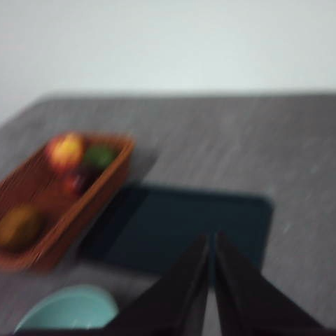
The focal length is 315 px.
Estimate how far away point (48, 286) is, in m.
0.44
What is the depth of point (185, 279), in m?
0.09
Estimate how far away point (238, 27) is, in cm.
68.3
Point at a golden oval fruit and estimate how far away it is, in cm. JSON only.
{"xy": [15, 225], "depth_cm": 47.1}
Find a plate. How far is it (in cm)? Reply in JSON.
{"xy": [183, 227], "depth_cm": 47.5}
